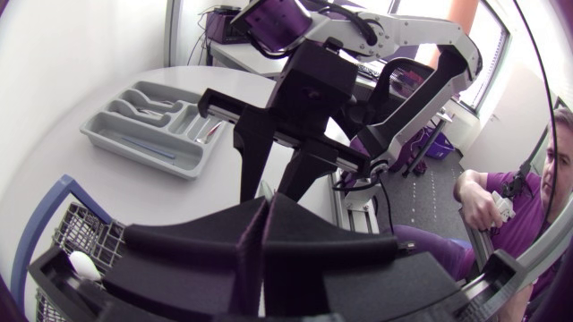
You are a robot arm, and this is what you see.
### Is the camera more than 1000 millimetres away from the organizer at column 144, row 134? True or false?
false

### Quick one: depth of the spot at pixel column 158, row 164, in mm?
343 millimetres

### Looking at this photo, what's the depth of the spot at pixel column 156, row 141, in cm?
41.6 centimetres

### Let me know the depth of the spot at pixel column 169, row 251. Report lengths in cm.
3.7 centimetres

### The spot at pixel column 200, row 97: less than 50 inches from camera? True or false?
true

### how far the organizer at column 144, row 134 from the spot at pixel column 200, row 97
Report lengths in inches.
8.0 inches

